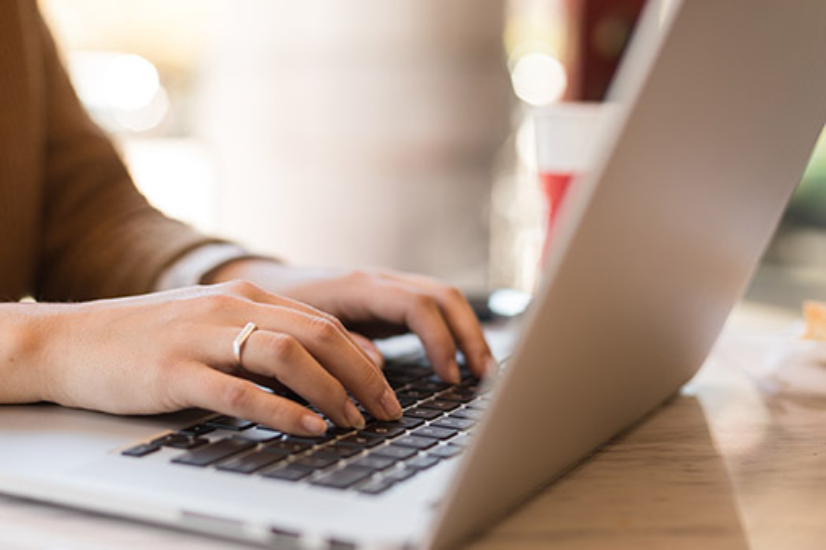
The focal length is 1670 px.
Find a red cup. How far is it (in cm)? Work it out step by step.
Pixel: (564, 148)
Endpoints: (544, 248), (574, 103)
Apparent size = √((574 - 544)² + (248 - 103)²) = 148 px
Physical size ≈ 10.9 cm
Depth = focal length · physical size / apparent size = 1670 · 10.9 / 148 = 123.0 cm
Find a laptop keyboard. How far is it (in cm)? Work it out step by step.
Pixel: (341, 446)
Endpoints: (123, 453), (478, 417)
Apparent size = √((478 - 123)² + (453 - 417)²) = 357 px
Physical size ≈ 16.9 cm
Depth = focal length · physical size / apparent size = 1670 · 16.9 / 357 = 79.1 cm
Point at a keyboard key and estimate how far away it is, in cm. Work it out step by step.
Pixel: (214, 451)
Endpoints: (171, 461), (254, 443)
Apparent size = √((254 - 171)² + (461 - 443)²) = 85 px
Physical size ≈ 3.9 cm
Depth = focal length · physical size / apparent size = 1670 · 3.9 / 85 = 76.6 cm
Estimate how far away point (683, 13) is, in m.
0.676
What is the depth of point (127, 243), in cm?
119.7
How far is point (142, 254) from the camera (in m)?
1.173
